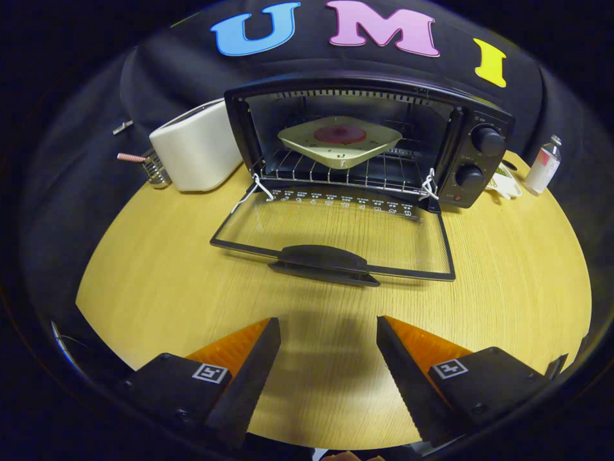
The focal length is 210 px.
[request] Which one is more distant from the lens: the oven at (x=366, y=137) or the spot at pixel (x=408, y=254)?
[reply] the oven at (x=366, y=137)
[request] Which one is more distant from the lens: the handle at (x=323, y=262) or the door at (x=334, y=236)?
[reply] the door
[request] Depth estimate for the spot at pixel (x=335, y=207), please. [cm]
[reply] around 27.5 cm
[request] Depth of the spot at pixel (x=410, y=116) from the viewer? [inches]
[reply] around 11.3 in
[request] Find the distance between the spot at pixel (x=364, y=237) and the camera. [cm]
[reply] around 23.7 cm
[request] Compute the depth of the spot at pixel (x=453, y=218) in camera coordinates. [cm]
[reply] around 24.2 cm
